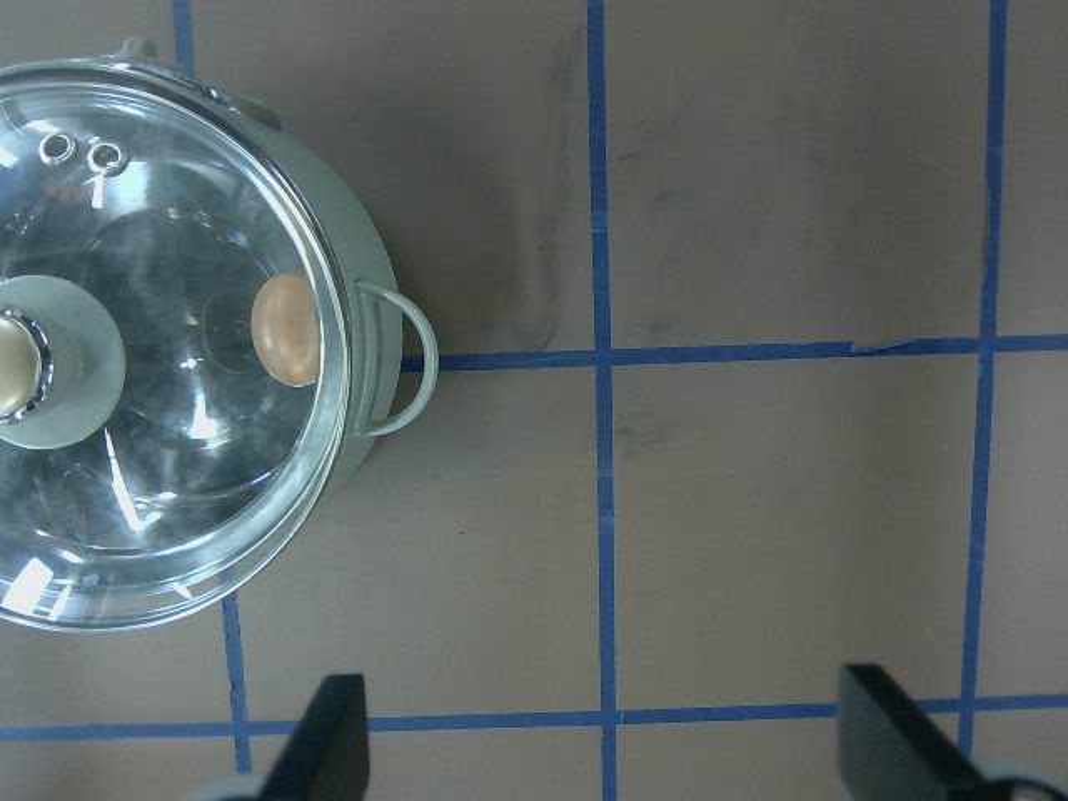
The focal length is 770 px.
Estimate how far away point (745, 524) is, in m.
0.489
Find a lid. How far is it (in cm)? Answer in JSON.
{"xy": [164, 463], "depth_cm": 42.0}
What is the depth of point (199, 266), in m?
0.426
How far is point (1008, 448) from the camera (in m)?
0.482
